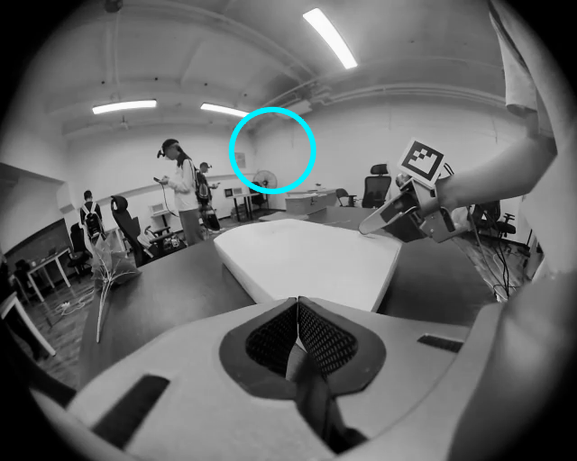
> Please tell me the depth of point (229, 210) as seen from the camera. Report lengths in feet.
About 14.3 feet.
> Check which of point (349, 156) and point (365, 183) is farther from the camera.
Point (349, 156).
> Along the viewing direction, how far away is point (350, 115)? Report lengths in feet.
About 8.2 feet.
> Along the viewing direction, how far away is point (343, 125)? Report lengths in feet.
About 8.8 feet.
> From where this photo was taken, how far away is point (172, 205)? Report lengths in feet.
About 9.5 feet.
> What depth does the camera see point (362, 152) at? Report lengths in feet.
About 8.9 feet.
